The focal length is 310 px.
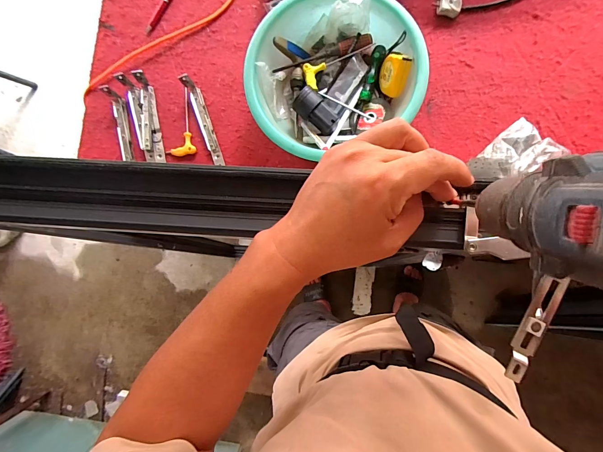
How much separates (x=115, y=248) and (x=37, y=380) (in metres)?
0.751

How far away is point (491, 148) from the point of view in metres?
0.573

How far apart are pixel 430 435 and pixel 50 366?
6.521 ft

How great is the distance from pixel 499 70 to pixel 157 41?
0.737m

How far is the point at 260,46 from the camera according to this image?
59.7 centimetres

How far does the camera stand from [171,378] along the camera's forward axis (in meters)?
0.273

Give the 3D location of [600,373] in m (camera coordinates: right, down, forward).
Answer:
(1.309, 0.647, 1.250)

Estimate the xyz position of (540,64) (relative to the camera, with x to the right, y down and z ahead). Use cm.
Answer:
(48.4, -32.5, 61.0)

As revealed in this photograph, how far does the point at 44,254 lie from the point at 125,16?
1.352 meters

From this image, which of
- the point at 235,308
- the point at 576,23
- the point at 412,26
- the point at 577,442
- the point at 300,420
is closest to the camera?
the point at 235,308

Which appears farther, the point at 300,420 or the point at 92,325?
the point at 92,325

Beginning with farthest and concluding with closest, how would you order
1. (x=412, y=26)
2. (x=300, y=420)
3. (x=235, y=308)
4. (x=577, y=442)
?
(x=577, y=442)
(x=412, y=26)
(x=300, y=420)
(x=235, y=308)

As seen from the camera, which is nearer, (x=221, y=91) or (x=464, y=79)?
(x=464, y=79)

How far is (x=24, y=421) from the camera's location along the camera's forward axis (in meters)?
1.564

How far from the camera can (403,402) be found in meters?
0.289

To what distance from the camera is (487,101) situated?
2.015 ft

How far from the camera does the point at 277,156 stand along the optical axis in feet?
2.179

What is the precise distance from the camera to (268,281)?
0.253m

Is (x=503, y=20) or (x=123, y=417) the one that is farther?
(x=503, y=20)

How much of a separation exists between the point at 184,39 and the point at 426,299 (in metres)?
1.307

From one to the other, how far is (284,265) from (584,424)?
1847 mm

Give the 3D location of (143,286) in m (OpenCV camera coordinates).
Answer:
(-0.755, 0.296, 1.556)

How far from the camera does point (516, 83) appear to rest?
61.0 cm
